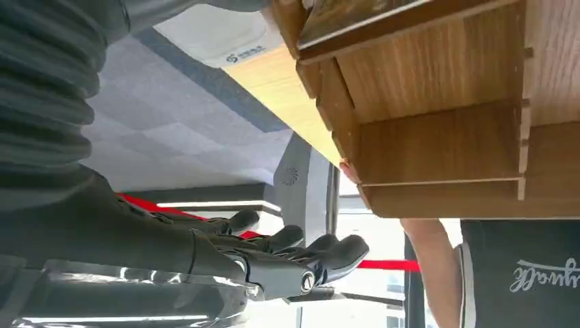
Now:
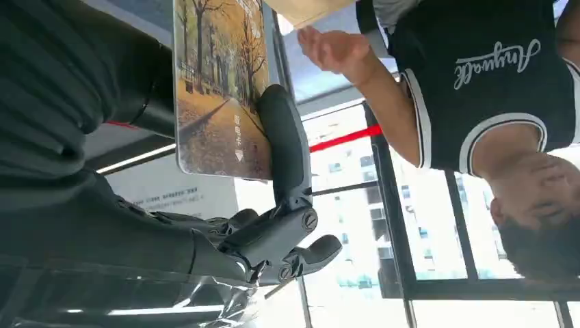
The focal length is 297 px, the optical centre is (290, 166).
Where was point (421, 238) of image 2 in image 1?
out of view
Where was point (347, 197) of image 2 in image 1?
[366, 308]
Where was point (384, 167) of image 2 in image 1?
[414, 289]
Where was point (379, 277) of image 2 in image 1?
out of view
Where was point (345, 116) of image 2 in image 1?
[382, 220]
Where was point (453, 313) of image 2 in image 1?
out of view
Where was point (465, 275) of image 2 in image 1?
out of view
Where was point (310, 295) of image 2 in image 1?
out of view
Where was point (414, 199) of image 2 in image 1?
out of view
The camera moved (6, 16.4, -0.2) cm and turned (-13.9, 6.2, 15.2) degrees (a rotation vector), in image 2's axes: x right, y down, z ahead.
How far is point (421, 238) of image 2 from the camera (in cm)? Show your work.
Match in image 1: out of view, so can't triangulate
Depth by eye ~ 335.8 cm
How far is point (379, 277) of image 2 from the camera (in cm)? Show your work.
Match in image 1: out of view, so can't triangulate
Depth by eye ~ 382.4 cm
